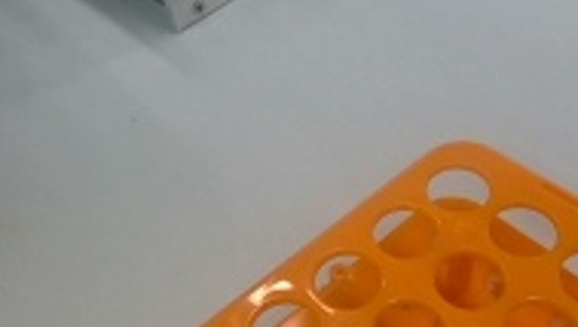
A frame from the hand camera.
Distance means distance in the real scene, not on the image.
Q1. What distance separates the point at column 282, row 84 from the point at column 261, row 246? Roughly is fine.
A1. 94 mm.

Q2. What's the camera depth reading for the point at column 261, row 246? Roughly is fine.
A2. 252 mm.

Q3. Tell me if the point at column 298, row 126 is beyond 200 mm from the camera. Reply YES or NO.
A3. YES.

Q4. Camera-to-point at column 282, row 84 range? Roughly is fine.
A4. 316 mm.

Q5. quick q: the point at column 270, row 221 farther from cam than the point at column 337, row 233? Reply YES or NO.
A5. YES.

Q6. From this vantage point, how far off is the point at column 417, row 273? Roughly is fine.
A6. 179 mm.

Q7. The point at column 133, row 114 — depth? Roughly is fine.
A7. 314 mm.

